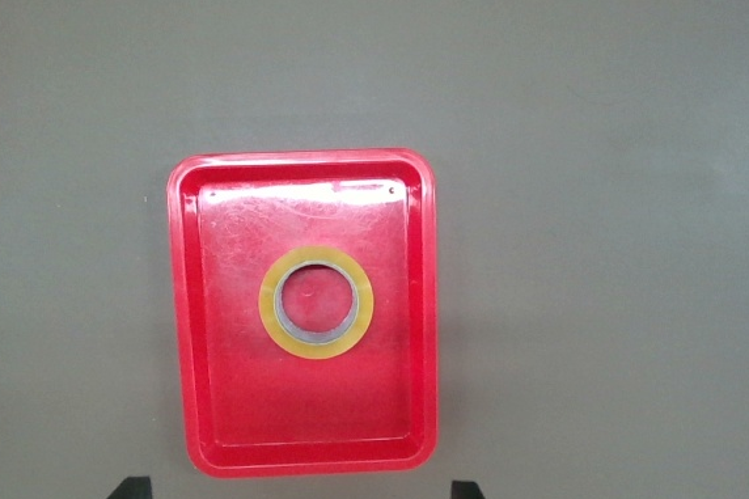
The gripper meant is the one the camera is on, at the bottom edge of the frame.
Determine whether the gripper is lined up with the tape at column 317, row 350 to a tolerance of 10 millimetres. (yes/no)
no
Where's the tray at column 232, row 411 relative to the claw, left or right?
left
